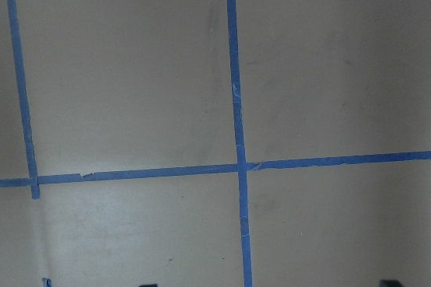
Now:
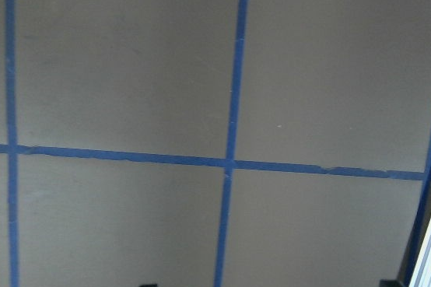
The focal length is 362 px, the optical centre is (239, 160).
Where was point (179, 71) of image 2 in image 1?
[387, 74]
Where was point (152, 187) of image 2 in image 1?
[368, 186]
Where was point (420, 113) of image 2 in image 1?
out of view
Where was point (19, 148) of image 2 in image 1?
[248, 165]
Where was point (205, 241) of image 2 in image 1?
[421, 231]
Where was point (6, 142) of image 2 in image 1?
[236, 162]
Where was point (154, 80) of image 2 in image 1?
[365, 86]
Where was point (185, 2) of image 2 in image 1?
[389, 11]
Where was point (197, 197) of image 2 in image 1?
[410, 190]
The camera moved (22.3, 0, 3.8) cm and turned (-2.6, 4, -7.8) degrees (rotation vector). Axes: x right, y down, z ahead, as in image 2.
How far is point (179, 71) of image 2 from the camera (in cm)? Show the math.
In image 1: (387, 74)
Lens distortion: small
With the camera's turn undone = (387, 74) rotated by (2.6, -4, 7.8) degrees = (371, 78)
Disparity in x = 371 - 179 = 192 px
Pixels from centre = 371 - 239 = 132 px
Depth = (focal length * move right - pixels from centre * move ahead) / disparity = (362 * 22.3 - 132 * 3.8) / 192 = (8072.6 - 501.6) / 192 = 7571 / 192 = 39.4 cm
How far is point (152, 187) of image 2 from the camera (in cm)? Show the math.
In image 1: (368, 186)
Lens distortion: small
With the camera's turn undone = (368, 186) rotated by (2.6, -4, 7.8) degrees = (336, 184)
Disparity in x = 336 - 152 = 184 px
Pixels from centre = 336 - 239 = 97 px
Depth = (focal length * move right - pixels from centre * move ahead) / disparity = (362 * 22.3 - 97 * 3.8) / 184 = (8072.6 - 368.6) / 184 = 7704 / 184 = 41.9 cm
